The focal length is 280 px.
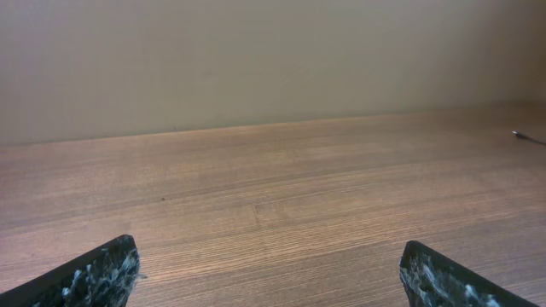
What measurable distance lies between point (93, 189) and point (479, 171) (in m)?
0.628

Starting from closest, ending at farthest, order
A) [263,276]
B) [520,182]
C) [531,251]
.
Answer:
[263,276] → [531,251] → [520,182]

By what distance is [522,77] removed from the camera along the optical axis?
77.0 cm

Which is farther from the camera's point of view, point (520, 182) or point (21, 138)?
point (21, 138)

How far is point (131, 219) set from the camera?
1.170 ft

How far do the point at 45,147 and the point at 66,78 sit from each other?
138mm

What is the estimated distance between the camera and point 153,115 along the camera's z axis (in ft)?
1.914

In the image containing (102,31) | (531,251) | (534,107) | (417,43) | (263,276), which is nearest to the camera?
(263,276)

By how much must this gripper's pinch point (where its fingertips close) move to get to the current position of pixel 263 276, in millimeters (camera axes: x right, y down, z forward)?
(-10, 93, 190)

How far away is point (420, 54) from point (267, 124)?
408 mm

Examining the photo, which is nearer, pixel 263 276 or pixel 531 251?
pixel 263 276

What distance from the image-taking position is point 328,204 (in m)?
0.390

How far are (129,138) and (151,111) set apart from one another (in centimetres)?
7.2

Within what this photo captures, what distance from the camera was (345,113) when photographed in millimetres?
693

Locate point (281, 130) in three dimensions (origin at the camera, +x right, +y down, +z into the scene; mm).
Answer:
(18, -51, 602)

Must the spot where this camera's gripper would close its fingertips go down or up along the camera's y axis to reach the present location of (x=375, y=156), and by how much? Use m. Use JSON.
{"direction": "up", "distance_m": 0.030}

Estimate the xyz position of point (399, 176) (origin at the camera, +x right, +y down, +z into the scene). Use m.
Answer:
(0.208, 0.036, 0.456)

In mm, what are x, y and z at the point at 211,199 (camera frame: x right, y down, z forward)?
(-89, 64, 396)

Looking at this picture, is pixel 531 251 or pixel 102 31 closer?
pixel 531 251

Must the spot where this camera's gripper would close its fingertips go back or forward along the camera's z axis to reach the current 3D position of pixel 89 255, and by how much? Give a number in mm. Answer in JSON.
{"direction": "back", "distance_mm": 21}

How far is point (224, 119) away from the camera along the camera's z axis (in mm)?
625

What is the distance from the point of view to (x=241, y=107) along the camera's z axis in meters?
0.621

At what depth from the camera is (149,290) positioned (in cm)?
27.0

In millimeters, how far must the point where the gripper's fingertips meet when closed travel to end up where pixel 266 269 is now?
216

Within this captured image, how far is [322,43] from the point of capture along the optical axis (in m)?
0.594

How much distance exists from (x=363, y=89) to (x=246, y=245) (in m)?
0.504

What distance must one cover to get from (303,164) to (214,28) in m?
0.312
